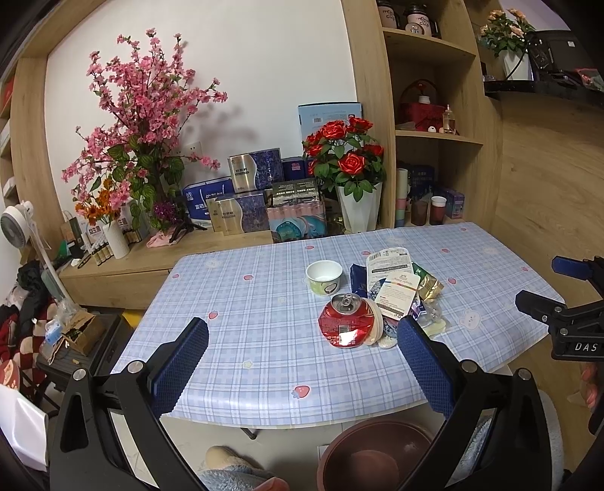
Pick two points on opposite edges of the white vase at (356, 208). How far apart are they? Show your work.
Actual span ≈ 13.7 cm
Edge pixels: (342, 210), (379, 206)
Apparent span = √((379 - 342)² + (210 - 206)²) = 37 px
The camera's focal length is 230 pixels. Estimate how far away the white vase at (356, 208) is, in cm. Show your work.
Distance from the camera = focal length × actual span / apparent span = 230 × 13.7 / 37 = 85.2 cm
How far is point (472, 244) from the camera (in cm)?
65.0
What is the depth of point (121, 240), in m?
0.963
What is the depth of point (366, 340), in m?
0.389
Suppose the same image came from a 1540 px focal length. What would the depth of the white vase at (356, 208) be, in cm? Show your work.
Distance from the camera = focal length × actual span / apparent span = 1540 × 13.7 / 37 = 570.2 cm
